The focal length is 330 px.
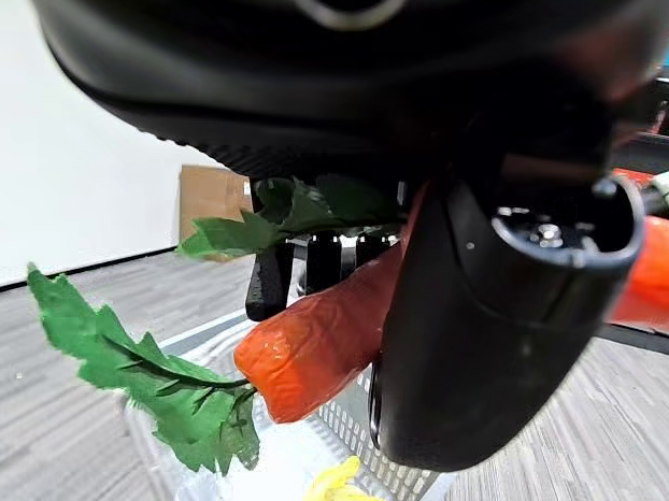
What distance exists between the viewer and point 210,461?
10.4 cm

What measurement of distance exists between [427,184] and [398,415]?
58mm

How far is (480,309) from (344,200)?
5.2cm

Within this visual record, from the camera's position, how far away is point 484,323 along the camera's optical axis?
59 mm

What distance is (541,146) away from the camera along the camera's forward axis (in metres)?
0.06

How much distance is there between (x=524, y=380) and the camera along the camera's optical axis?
0.197 feet

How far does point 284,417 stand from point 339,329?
0.100ft

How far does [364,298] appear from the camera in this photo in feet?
0.32

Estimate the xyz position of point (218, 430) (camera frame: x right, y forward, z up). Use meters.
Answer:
(-0.038, 0.108, -0.059)

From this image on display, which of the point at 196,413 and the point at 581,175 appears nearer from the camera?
the point at 581,175

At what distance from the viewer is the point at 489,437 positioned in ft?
0.24

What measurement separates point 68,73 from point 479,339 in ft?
0.32

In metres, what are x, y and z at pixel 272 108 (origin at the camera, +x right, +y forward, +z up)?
(-0.011, 0.062, 0.026)

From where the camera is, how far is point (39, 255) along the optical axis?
1693mm

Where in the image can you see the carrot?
(315, 346)

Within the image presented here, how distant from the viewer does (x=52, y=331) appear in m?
0.10
